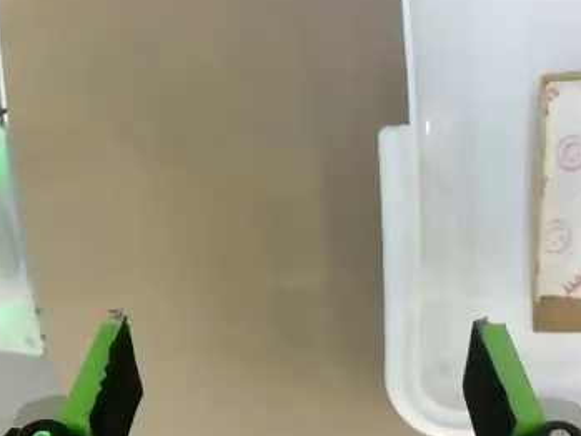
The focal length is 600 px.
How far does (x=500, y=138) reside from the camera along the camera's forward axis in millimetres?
299

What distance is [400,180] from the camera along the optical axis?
0.296 m

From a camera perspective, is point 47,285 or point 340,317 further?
point 47,285

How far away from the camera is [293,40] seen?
312mm

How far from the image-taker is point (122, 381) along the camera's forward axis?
13.1 cm

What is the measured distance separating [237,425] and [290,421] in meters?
0.037

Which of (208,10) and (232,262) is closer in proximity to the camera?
(208,10)

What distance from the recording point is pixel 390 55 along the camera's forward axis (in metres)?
0.304

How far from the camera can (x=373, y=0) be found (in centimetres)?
29.7

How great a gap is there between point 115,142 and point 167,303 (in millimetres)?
106

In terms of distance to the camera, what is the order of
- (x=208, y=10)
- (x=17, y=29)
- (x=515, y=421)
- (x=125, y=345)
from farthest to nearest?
(x=17, y=29) > (x=208, y=10) > (x=125, y=345) > (x=515, y=421)

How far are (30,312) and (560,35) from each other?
53.9cm

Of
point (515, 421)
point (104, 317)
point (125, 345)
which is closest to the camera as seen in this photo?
point (515, 421)

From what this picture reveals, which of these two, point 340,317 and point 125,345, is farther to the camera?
point 340,317

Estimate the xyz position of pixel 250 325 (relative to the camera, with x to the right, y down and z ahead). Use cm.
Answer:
(-2.4, 6.6, 36.5)

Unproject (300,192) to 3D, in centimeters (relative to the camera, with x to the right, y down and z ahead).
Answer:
(0.6, -1.4, 33.5)

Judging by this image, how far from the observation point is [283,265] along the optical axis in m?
0.349

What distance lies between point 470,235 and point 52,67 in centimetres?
26.6

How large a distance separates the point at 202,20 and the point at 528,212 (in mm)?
206

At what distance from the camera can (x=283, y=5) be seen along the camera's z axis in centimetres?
30.7

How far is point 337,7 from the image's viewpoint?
30.2 centimetres

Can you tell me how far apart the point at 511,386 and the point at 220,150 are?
0.827 feet

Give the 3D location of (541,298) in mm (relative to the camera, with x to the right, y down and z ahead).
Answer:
(137, 46, 310)
